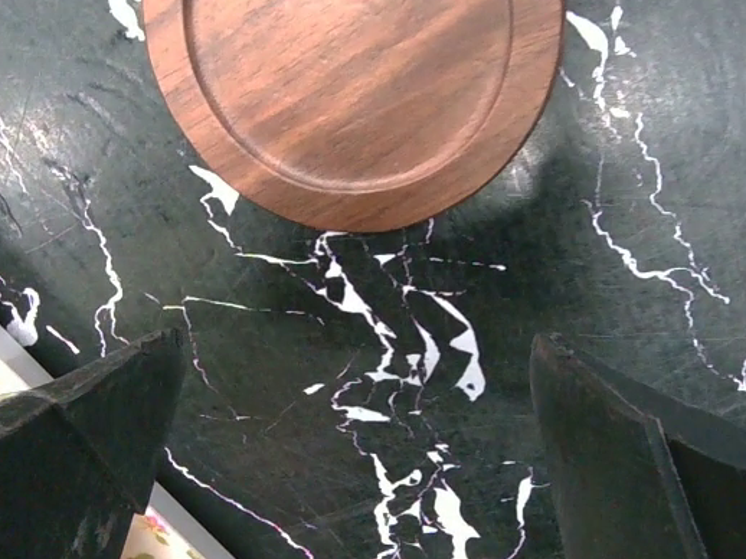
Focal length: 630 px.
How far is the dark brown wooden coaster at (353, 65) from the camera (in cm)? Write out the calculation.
True size ≈ 8.7 cm
Opposite edges: (156, 77), (555, 77)
Apparent size = 555 − 156 = 399 px
Depth = focal length × true size / apparent size = 630 × 8.7 / 399 = 13.7 cm
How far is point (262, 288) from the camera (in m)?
0.167
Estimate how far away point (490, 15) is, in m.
0.128
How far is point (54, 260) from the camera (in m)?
0.169
